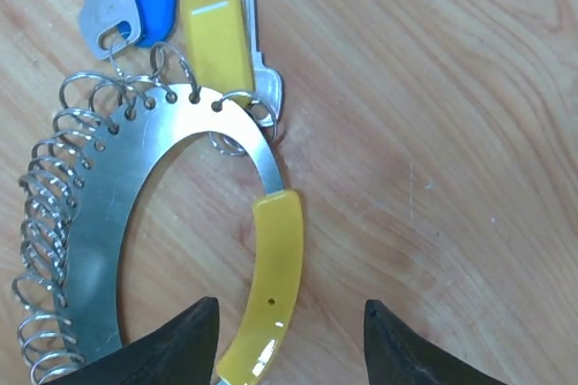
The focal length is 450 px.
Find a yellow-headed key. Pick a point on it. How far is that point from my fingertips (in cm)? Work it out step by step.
Where the fingertips would meet: pixel (289, 311), depth: about 14.9 cm
Yellow-headed key: pixel (215, 38), depth: about 15.2 cm
Ahead = object depth - fingertip depth = 15.2 - 14.9 = 0.3 cm
Right of the fingertips: about -2.6 cm
Down from the fingertips: about -9.2 cm
Distance = sqrt(ahead^2 + right^2 + down^2) = sqrt(0.3^2 + (-2.6)^2 + (-9.2)^2) = 9.6 cm
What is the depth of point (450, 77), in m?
0.150
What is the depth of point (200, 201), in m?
0.167
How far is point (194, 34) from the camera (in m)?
0.154
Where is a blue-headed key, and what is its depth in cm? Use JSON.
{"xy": [155, 6], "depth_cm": 15.3}
